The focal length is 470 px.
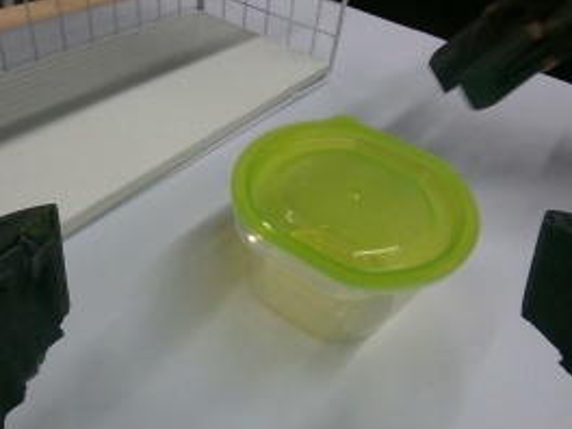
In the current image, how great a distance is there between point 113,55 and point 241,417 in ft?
0.968

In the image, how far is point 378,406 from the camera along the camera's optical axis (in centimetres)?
19.9

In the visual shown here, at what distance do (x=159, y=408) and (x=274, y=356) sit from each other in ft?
0.175

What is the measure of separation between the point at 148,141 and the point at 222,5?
0.962ft

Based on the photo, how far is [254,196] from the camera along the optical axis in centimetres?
19.6

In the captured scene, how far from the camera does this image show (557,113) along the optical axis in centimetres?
43.3

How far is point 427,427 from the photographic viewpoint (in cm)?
19.6

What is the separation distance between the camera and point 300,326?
0.222 metres

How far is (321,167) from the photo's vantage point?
220 millimetres

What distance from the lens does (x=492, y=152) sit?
1.201ft

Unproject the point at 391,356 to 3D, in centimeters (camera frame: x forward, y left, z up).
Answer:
(21.9, -4.7, -6.5)

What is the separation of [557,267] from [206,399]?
0.146m

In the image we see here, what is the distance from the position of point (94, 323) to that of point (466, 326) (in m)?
0.178

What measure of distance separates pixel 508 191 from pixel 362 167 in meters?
0.156

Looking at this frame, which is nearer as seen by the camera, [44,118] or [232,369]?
[232,369]

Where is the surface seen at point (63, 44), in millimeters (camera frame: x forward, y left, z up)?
(384, 189, 145)

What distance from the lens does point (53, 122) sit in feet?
0.932

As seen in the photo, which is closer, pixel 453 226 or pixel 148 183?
pixel 453 226

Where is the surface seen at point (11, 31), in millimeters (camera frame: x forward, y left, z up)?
(395, 243, 162)

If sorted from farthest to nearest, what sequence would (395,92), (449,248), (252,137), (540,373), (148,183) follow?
(395,92), (252,137), (148,183), (540,373), (449,248)

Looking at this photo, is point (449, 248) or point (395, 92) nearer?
point (449, 248)

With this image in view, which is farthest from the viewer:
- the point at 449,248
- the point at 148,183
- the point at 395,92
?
the point at 395,92

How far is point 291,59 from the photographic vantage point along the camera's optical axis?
40.2 cm
